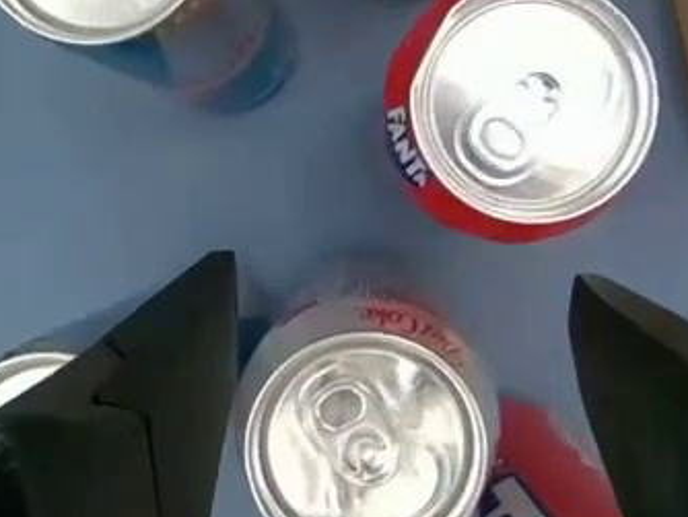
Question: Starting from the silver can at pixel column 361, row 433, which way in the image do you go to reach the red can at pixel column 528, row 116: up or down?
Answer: Up.

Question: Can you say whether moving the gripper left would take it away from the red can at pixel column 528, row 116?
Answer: Yes.

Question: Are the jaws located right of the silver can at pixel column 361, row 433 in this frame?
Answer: Yes.

